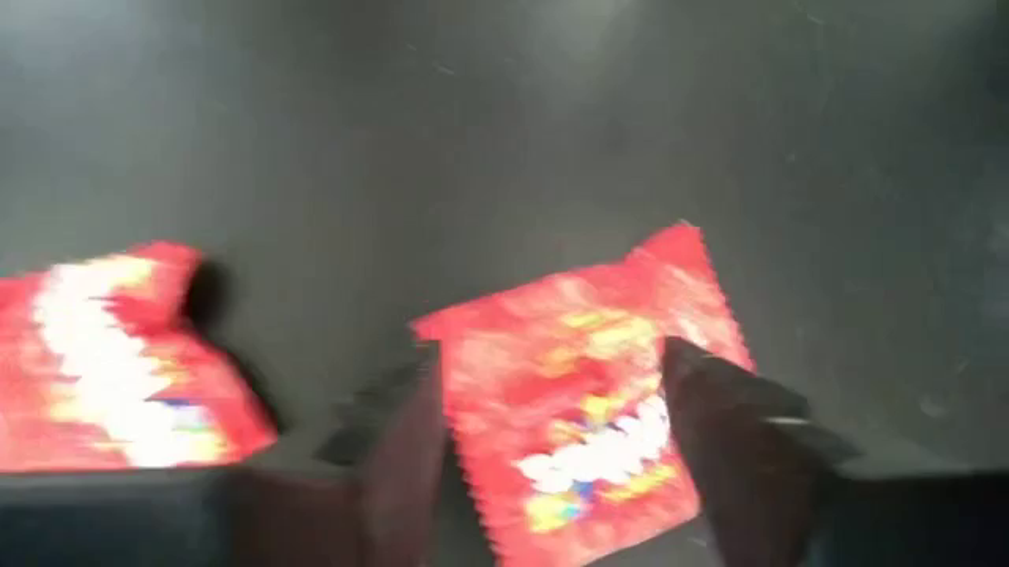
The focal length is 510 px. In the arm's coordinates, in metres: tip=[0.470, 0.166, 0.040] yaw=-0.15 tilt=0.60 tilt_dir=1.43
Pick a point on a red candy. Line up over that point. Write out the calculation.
Red candy: pixel (584, 386)
Going straight down, the gripper lands at: (543, 374)
Gap right in the picture ~ 0.011 m
Gap up in the picture ~ -0.003 m
Picture right, in the arm's axes = (cos(yaw), sin(yaw)) = (cos(-0.15), sin(-0.15)) = (0.989, -0.149)
Picture up, in the arm's axes = (-sin(yaw), cos(yaw)) = (0.149, 0.989)
Move = gap right * picture right + gap up * picture up = 0.011 * (0.989, -0.149) + (-0.003) * (0.149, 0.989) = (0.010, -0.005) m
Goal = tip + move = (0.470, 0.166) + (0.010, -0.005) = (0.480, 0.161) m
Distance to move = sqrt(0.010**2 + (-0.005)**2) = 0.011 m
Lined up already (within 0.02 m)? 0.011 < 0.02, so yes
